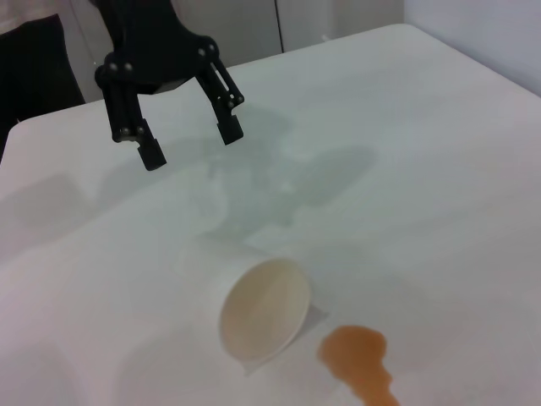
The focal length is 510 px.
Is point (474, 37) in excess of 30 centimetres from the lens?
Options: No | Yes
Yes
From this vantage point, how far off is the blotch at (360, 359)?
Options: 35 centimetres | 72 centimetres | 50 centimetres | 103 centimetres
35 centimetres
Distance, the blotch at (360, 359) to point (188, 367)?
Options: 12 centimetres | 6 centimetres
12 centimetres
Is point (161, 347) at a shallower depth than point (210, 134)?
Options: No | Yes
Yes
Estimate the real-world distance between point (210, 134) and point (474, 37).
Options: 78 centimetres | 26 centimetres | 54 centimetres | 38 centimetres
38 centimetres
